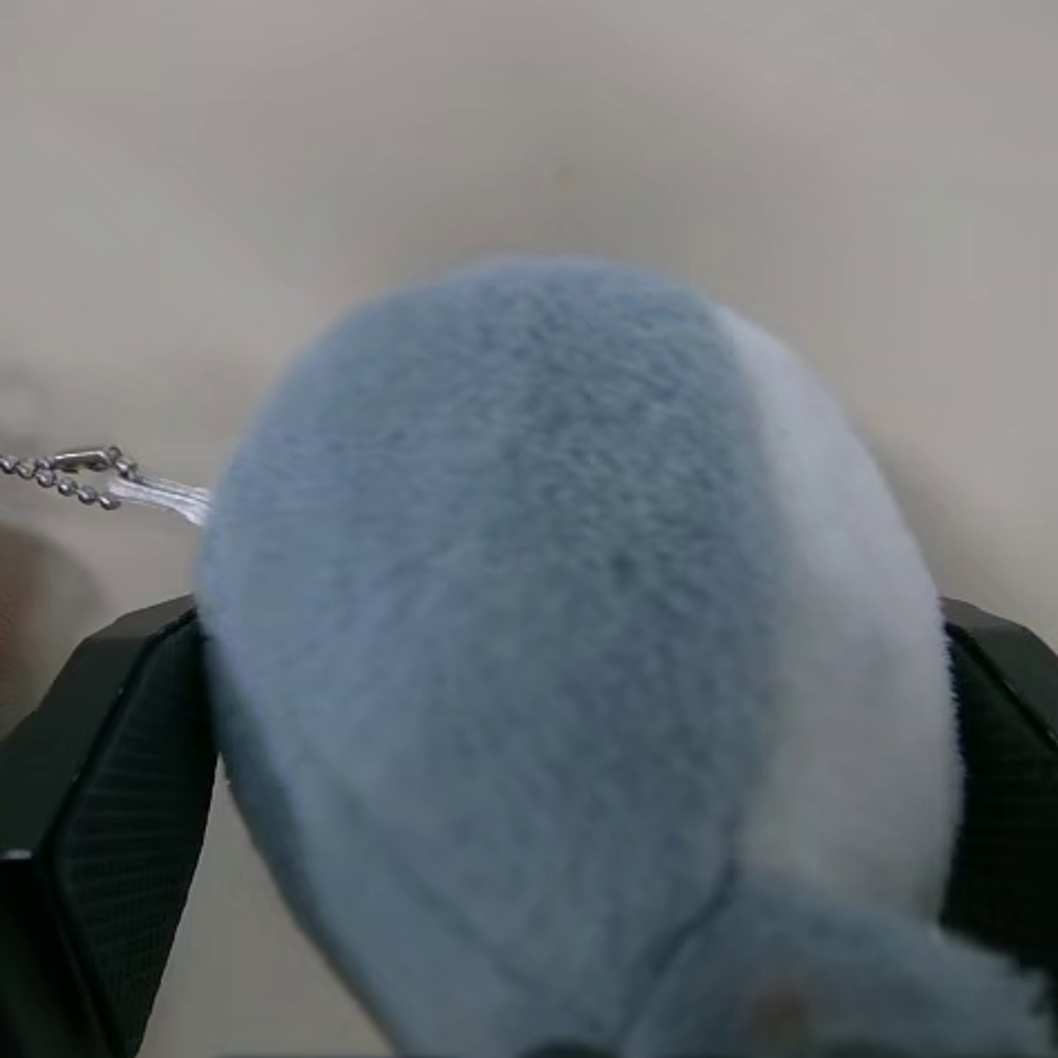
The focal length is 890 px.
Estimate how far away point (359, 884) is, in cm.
6.8
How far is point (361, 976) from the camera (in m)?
0.071
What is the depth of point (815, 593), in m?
0.067
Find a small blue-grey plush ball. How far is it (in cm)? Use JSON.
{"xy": [562, 652], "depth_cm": 6.3}
